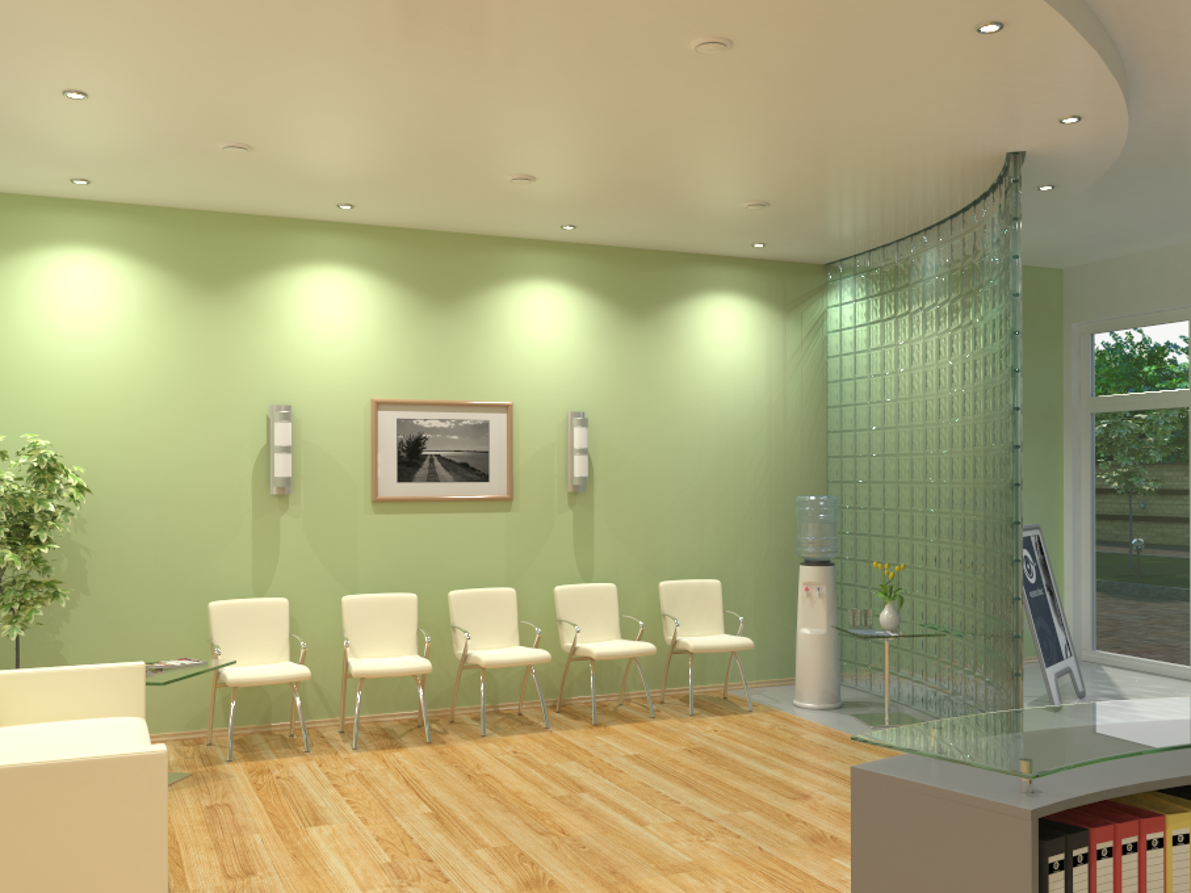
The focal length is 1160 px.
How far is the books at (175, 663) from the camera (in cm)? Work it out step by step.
Opposite edges: (145, 667), (203, 660)
Physical size ≈ 31.9 cm
Size in pixels = √((203 − 145)² + (667 − 660)²) = 58 px
Distance = focal length × physical size / size in pixels = 1160 × 31.9 / 58 = 638.0 cm
